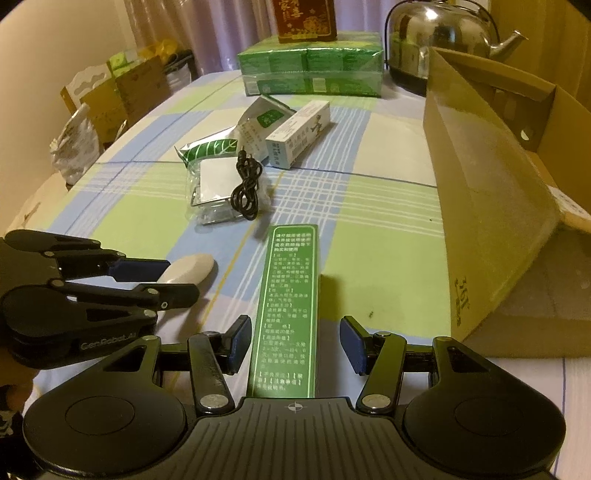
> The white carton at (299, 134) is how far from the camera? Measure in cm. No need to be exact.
30cm
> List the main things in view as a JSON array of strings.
["robot gripper", "long green box", "large open cardboard box", "metal kettle", "green plastic-wrapped pack", "coiled black cable", "small white box", "checked tablecloth", "curtain"]
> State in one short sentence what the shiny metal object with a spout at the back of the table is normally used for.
It is normally used for boiling water.
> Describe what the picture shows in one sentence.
Black gripper jaws are positioned around a long green box on a table with a checked cloth, with an open cardboard box, a kettle, a coiled black cable and various packages around it.
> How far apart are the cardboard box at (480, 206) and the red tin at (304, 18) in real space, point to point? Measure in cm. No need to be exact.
48cm
